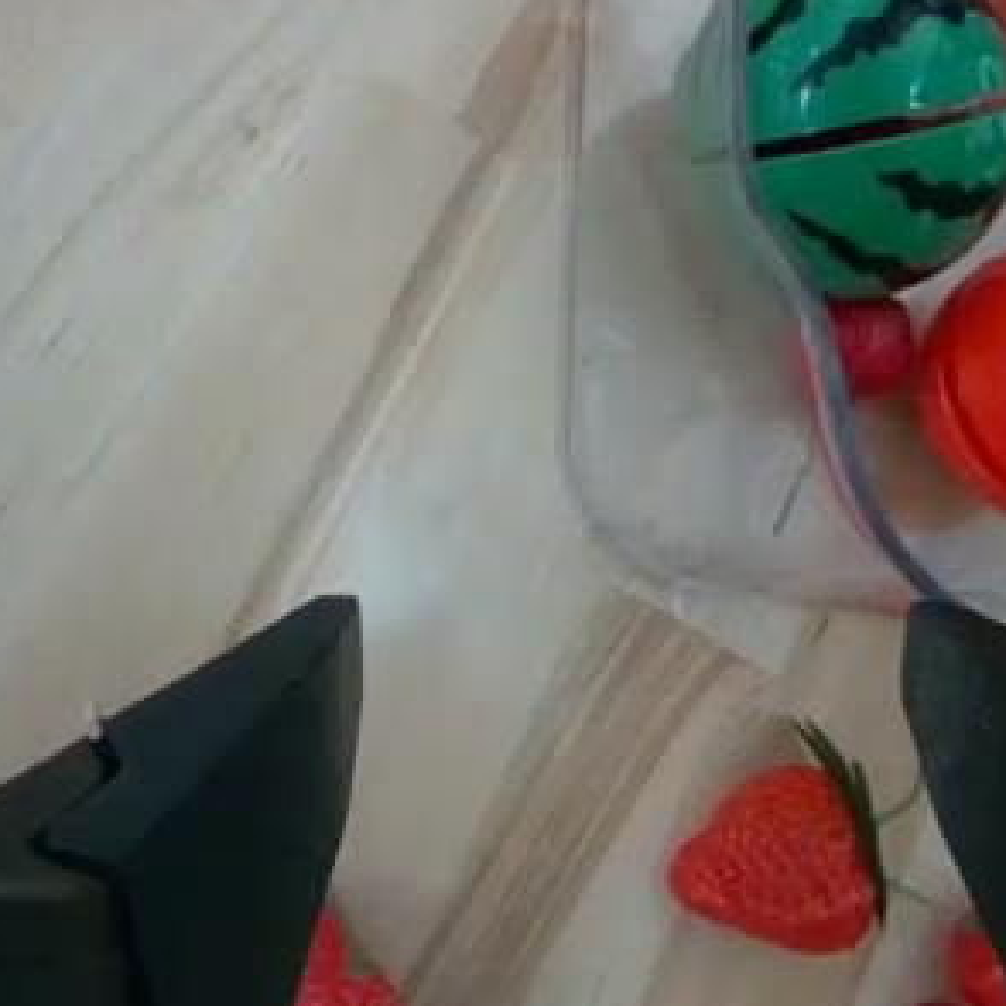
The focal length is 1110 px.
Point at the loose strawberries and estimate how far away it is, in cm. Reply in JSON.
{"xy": [778, 860], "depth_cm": 19.5}
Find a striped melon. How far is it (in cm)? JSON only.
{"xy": [881, 118], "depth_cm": 18.2}
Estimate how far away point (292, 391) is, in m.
0.202
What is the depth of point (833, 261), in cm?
19.4
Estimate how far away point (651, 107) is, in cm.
23.2
